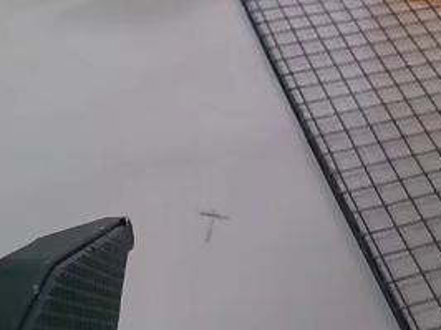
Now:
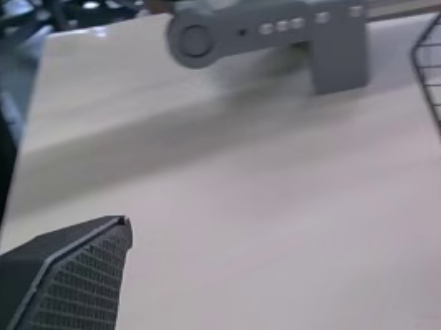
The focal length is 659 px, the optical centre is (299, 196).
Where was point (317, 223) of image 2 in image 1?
[95, 15]
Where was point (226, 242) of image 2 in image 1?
[6, 37]
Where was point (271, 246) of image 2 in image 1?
[50, 36]
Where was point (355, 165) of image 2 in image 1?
out of view
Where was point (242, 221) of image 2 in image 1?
[21, 18]
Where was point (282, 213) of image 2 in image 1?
[61, 9]
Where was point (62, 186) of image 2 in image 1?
out of view
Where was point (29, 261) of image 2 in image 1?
on the gripper
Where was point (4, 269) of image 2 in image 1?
on the gripper
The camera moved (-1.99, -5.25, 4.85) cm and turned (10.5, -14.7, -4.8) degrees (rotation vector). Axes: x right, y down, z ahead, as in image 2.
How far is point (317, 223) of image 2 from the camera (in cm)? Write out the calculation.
Match in image 1: (95, 15)
Lens distortion: small
Corrected for the turn = (95, 15) rotated by (-10.5, 14.7, 4.8) degrees = (284, 137)
Disparity in y = 137 - 223 = -86 px
Pixels from centre = 137 - 196 = -59 px
Depth = (focal length * move down - pixels from centre * move ahead) / disparity = (659 * (-5.25) - (-59) * 4.85) / (-86) = (-3459.75 - (-286.15)) / (-86) = -3173.6 / (-86) = 36.9 cm
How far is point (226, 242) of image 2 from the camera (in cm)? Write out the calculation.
Match in image 1: (6, 37)
Lens distortion: small
Corrected for the turn = (6, 37) rotated by (-10.5, 14.7, 4.8) degrees = (205, 153)
Disparity in y = 153 - 242 = -89 px
Pixels from centre = 153 - 196 = -43 px
Depth = (focal length * move down - pixels from centre * move ahead) / disparity = (659 * (-5.25) - (-43) * 4.85) / (-89) = (-3459.75 - (-208.55)) / (-89) = -3251.2 / (-89) = 36.5 cm
